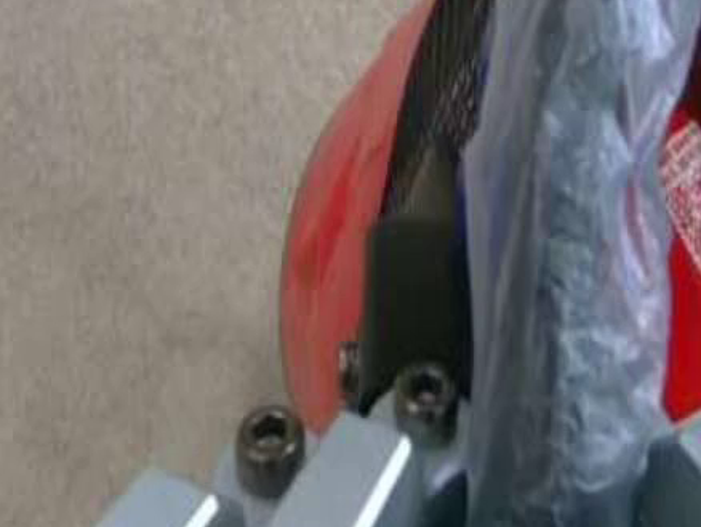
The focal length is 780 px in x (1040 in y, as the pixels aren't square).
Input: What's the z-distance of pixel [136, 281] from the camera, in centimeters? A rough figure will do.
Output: 40
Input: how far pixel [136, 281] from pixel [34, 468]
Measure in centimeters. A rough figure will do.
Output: 8
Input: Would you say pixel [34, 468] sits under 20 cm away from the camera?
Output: No.
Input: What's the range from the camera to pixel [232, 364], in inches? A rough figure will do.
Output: 16
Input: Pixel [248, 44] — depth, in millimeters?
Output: 442
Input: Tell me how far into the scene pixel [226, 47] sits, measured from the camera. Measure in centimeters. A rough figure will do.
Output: 44
